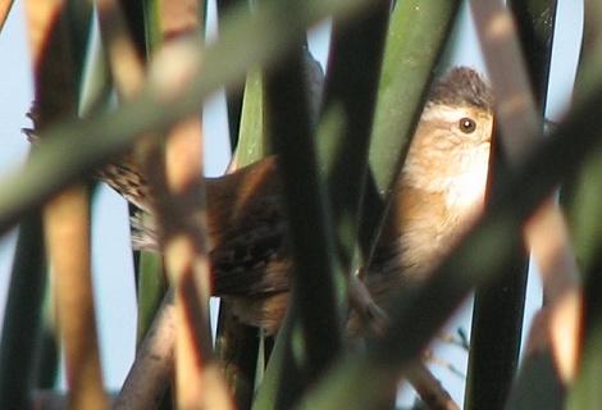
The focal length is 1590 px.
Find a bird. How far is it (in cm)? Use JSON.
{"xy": [405, 228], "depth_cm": 39.4}
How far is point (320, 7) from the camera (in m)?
0.191
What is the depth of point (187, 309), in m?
0.219
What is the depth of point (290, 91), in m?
0.216
